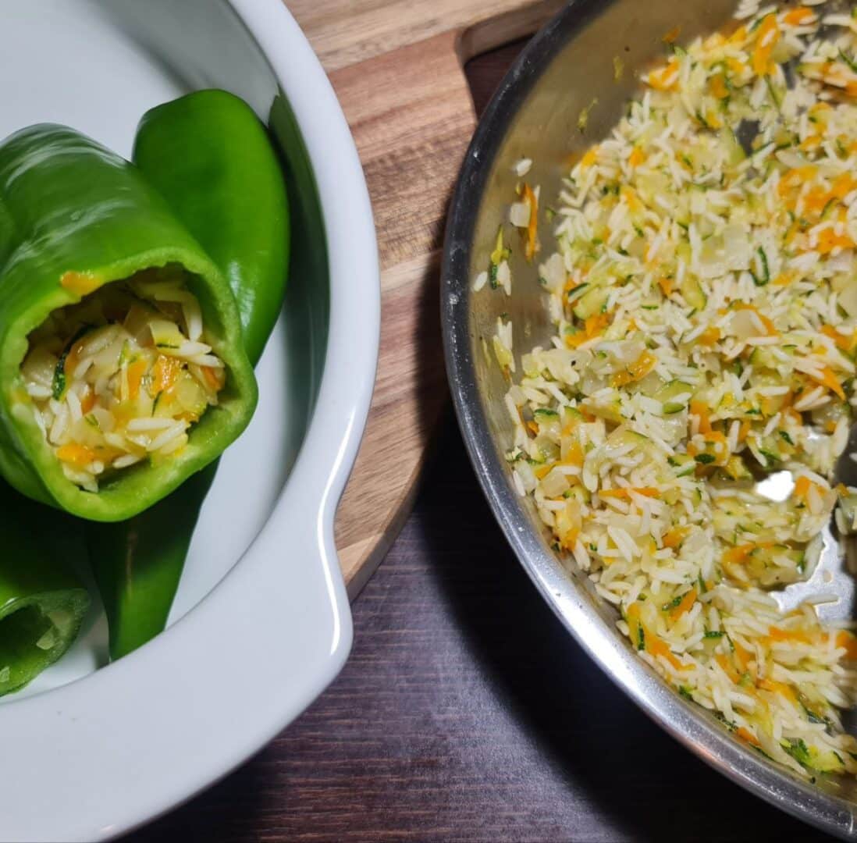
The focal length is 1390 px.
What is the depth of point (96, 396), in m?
0.341
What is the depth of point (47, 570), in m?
0.366
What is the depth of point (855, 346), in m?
0.499
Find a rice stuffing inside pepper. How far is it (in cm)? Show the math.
Location: (122, 375)
Edges: (62, 464), (185, 279)
Size in pixels = sqrt((185 - 62)^2 + (464 - 279)^2) = 222 px
Actual size: about 5.4 cm
Distance from the camera = focal length * actual size / size in pixels = 1390 * 5.4 / 222 = 33.8 cm
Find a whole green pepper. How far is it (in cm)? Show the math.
Location: (255, 270)
Edges: (136, 647), (238, 98)
Size in pixels = sqrt((238 - 136)^2 + (647 - 98)^2) = 558 px
Actual size: about 15.1 cm
Distance from the camera = focal length * actual size / size in pixels = 1390 * 15.1 / 558 = 37.6 cm
